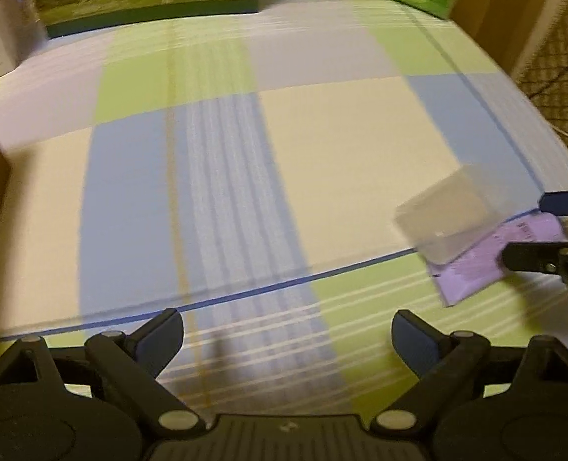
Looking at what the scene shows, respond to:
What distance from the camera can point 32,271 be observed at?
0.211m

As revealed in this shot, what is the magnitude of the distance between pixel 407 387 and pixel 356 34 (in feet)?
1.152

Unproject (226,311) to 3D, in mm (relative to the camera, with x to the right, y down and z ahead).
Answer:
(-33, 47, 209)

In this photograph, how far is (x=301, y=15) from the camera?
0.379m

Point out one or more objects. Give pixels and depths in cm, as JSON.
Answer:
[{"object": "cup", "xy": [448, 222], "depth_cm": 24.2}]

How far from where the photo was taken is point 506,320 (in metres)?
0.210

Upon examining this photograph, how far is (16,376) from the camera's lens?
7.0 centimetres

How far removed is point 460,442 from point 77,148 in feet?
1.013

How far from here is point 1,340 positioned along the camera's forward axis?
0.604 feet

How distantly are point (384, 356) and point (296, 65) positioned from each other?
0.265m

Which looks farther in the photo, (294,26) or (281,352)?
(294,26)

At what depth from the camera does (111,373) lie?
75 millimetres

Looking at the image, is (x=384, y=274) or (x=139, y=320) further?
(x=384, y=274)

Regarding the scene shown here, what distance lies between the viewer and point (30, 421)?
51mm

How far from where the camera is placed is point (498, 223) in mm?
247

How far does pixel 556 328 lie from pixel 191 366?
24.6 cm

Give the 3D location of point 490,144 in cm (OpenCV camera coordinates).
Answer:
(18.5, -7.6, 28.9)
